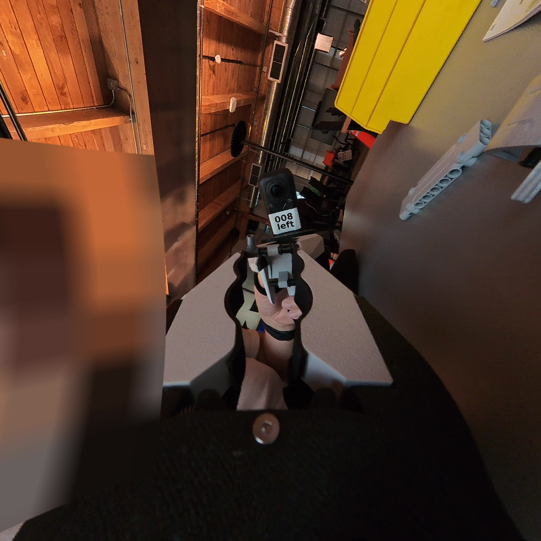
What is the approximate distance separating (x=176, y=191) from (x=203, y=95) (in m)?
2.381

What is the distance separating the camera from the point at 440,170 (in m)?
0.155

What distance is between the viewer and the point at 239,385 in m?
0.289

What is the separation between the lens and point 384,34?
0.819 feet

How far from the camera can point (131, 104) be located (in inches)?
105.18

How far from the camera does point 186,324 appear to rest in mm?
82

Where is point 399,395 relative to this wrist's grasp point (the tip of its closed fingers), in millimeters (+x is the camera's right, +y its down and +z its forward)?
(36, 46, -93)

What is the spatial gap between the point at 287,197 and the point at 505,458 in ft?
0.898

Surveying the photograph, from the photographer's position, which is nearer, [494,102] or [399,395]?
[399,395]

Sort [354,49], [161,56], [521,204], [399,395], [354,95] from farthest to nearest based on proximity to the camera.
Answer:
[161,56]
[354,95]
[354,49]
[521,204]
[399,395]

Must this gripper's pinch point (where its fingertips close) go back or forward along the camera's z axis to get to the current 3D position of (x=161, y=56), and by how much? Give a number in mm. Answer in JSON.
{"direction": "forward", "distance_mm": 2172}

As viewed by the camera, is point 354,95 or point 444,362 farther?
point 354,95

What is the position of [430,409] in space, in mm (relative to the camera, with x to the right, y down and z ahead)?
(40, 35, 57)

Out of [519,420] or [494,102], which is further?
[494,102]

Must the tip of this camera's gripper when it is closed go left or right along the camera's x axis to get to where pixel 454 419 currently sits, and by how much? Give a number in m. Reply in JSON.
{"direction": "right", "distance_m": 0.046}

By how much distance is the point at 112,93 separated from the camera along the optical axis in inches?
106.08

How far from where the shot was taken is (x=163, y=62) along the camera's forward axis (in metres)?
2.355

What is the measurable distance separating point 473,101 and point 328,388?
0.227 meters

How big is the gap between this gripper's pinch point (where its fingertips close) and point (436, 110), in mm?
234

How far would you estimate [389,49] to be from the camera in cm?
25.6

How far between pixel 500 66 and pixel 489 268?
15.1cm

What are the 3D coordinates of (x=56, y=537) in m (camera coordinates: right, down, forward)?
(-0.035, 0.044, 0.037)

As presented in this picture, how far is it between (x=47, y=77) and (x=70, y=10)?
0.640m

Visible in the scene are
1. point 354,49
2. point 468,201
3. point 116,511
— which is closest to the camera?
point 116,511

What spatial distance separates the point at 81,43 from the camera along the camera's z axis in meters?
2.234

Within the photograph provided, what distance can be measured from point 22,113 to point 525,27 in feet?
10.646

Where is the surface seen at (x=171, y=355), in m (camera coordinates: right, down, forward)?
(-0.031, 0.026, 0.071)
